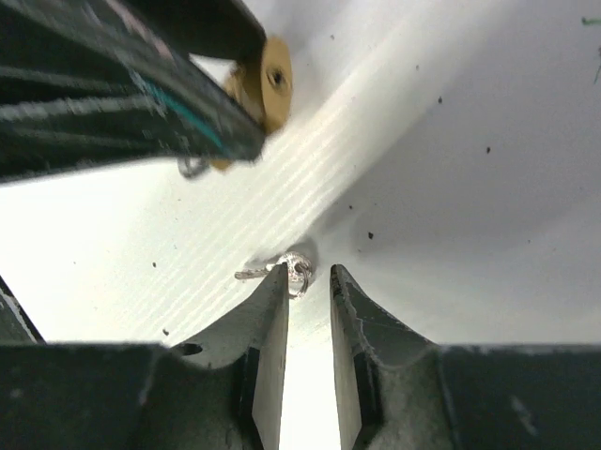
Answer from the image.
What depth does the camera see point (494,157) at? (in cm) Use a full sentence.
Answer: Along the camera's viewing axis, point (494,157) is 12.9 cm out.
What's the range from the camera to point (384,276)? (in cm) Use a full sentence.
Answer: Point (384,276) appears at a camera distance of 15.3 cm.
Camera distance of point (399,324)? (in cm) Use a full sentence.
Answer: From where the picture was taken, point (399,324) is about 9.1 cm away.
What's the distance from my viewpoint to point (563,326)? (in cm) Use a full sentence.
Answer: Point (563,326) lies at roughly 12.9 cm from the camera.
Estimate the distance from the camera to point (141,193). (in cm) Use a full sentence.
Answer: The depth at point (141,193) is 19.8 cm.
Which has more distance from the camera: point (146,330) or point (458,354)? Use a full sentence.
Answer: Between point (458,354) and point (146,330), the greater distance from the camera belongs to point (146,330).
